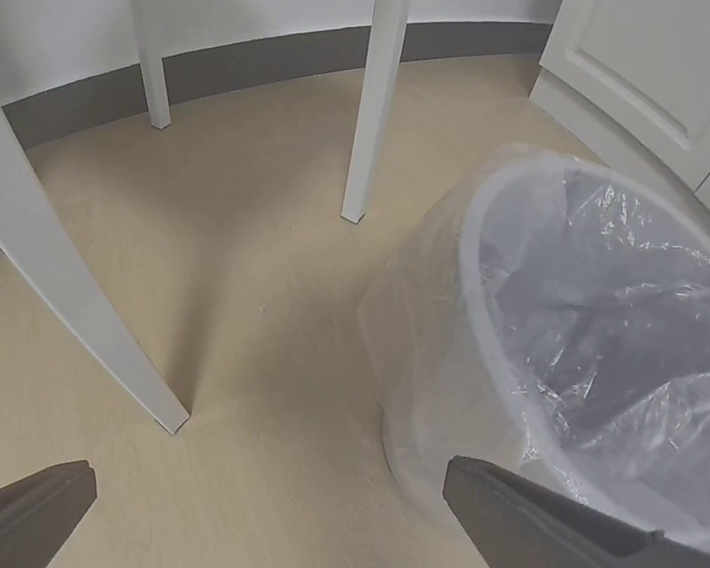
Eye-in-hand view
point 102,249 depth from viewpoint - 416 mm.
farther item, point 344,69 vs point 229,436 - Point 344,69.
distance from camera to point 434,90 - 765 mm.
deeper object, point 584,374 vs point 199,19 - Point 199,19.
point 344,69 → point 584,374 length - 715 mm.
